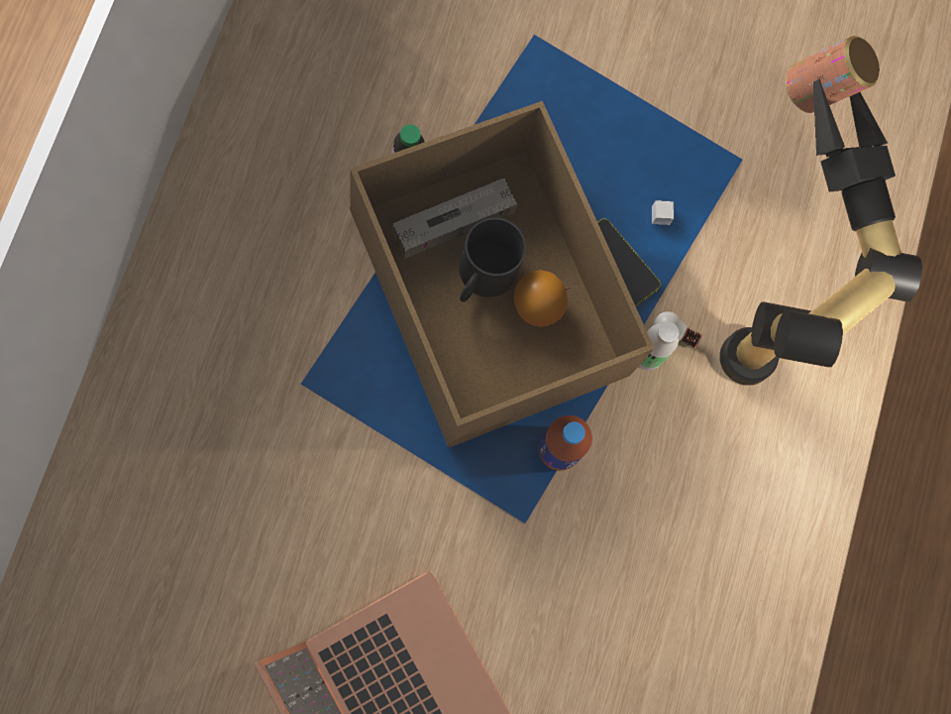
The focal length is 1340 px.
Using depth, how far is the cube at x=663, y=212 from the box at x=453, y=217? 0.33 meters
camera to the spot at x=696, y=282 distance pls 2.09 meters
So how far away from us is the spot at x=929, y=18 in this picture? 2.24 meters
